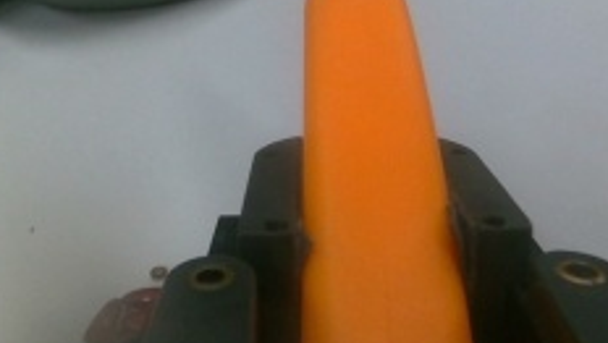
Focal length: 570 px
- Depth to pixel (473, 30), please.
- 27.8 cm
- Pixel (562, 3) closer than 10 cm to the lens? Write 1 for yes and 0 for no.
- 0
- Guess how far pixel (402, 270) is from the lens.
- 7.5 cm
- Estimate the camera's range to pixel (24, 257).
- 20.5 cm
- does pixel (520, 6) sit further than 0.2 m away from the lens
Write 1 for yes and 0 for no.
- 1
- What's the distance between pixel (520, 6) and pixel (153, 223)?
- 21.2 cm
